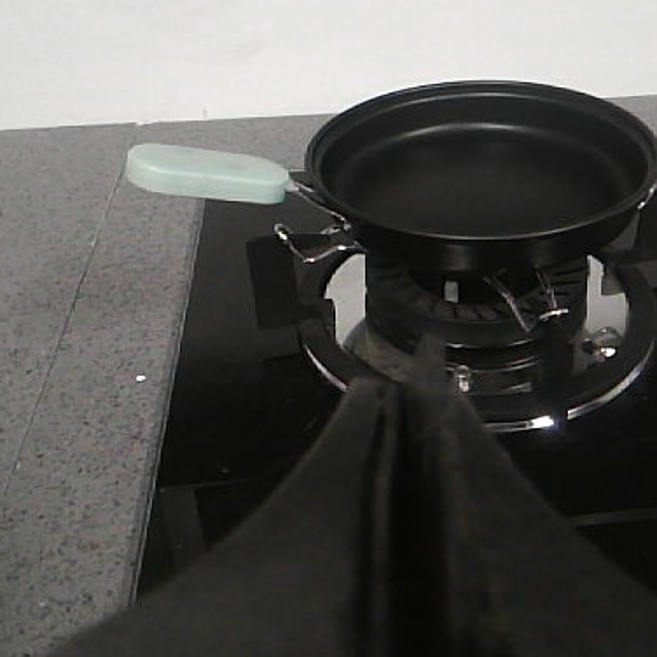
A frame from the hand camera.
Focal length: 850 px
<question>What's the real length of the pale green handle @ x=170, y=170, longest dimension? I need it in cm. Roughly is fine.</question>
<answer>6 cm</answer>
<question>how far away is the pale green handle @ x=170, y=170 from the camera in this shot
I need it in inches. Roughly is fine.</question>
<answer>13 in</answer>
